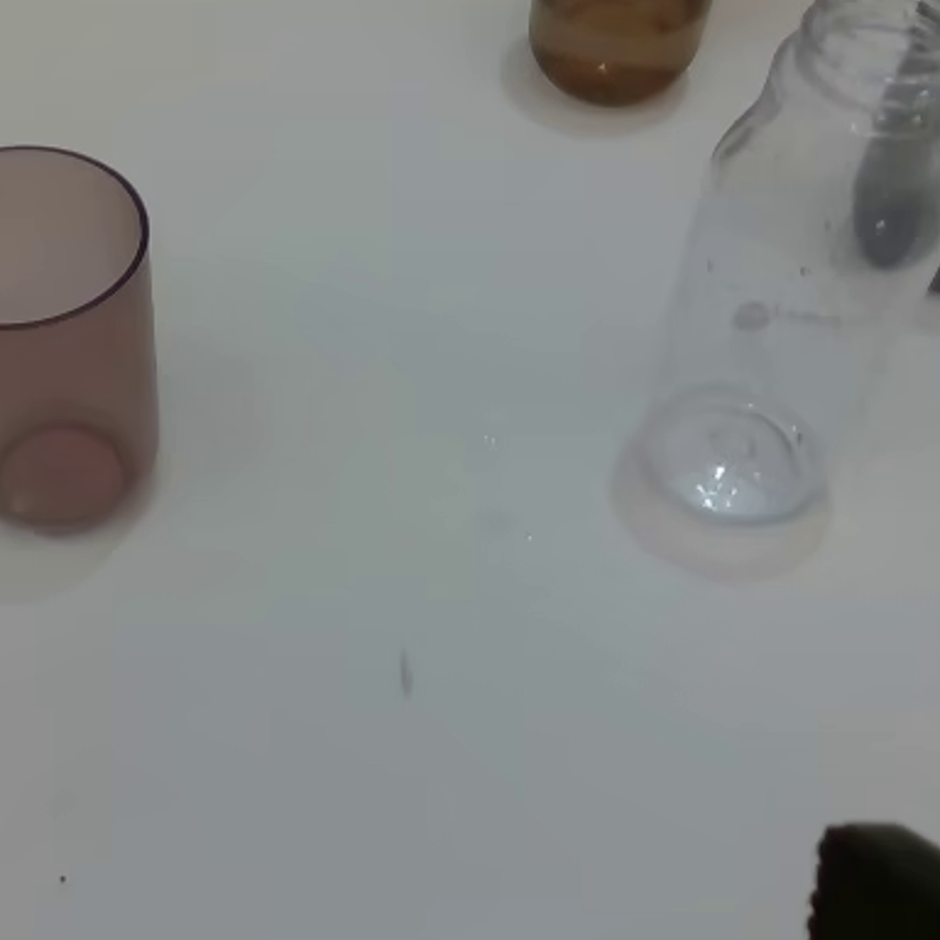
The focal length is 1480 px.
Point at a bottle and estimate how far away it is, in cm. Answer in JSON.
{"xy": [799, 292], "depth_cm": 41.3}
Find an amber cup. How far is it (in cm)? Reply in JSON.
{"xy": [622, 1], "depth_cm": 55.0}
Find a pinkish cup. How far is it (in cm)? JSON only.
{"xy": [25, 334], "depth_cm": 38.7}
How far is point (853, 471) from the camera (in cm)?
47.3
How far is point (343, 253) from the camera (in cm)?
54.1
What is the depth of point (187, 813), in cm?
40.0
